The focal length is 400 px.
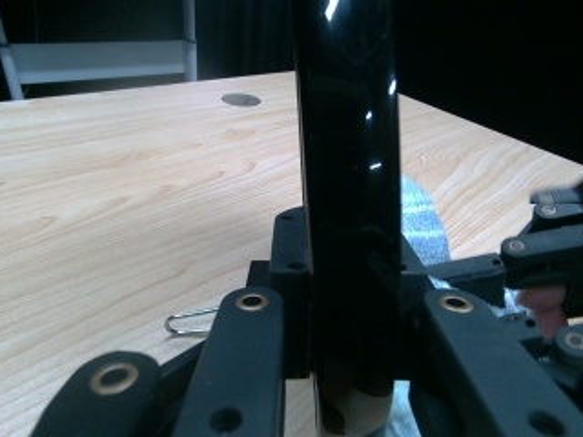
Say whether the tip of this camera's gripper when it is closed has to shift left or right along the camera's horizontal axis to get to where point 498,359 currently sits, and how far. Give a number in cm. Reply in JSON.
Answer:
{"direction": "right", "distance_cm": 2.1}

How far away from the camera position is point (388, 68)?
0.195 feet

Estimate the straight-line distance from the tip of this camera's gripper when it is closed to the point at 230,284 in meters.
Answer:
0.133

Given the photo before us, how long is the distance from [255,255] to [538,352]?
0.173m

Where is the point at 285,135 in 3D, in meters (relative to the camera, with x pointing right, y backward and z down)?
(-0.007, -0.427, -0.089)

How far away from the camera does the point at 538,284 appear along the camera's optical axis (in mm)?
142

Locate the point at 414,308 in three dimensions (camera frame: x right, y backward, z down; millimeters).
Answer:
(25, -79, 18)

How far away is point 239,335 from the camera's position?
0.211 feet

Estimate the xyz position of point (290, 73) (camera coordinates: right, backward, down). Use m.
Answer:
(-0.002, -0.638, -0.234)

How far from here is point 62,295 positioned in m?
0.212

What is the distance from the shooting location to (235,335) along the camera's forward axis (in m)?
0.064

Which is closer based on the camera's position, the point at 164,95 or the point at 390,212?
the point at 390,212

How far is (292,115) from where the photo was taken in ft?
1.571

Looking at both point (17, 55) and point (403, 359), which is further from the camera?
point (17, 55)

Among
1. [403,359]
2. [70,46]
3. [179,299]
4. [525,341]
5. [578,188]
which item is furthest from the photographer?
[70,46]

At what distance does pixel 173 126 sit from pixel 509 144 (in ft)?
1.320

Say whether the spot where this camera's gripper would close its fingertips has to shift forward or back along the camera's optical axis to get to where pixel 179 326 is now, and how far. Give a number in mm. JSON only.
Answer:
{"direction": "forward", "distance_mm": 91}

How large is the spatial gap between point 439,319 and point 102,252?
8.90 inches

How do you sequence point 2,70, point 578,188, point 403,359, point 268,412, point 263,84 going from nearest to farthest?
1. point 268,412
2. point 403,359
3. point 578,188
4. point 263,84
5. point 2,70

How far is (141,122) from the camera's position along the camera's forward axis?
408 millimetres

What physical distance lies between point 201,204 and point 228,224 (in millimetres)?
33

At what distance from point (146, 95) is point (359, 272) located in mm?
478

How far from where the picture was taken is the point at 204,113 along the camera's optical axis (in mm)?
452

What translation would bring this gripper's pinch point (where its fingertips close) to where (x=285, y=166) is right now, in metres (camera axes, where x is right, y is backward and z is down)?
(-0.016, -0.252, -0.056)

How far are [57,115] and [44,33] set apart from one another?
1.475m

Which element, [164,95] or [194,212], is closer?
[194,212]

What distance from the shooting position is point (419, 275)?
0.281 feet
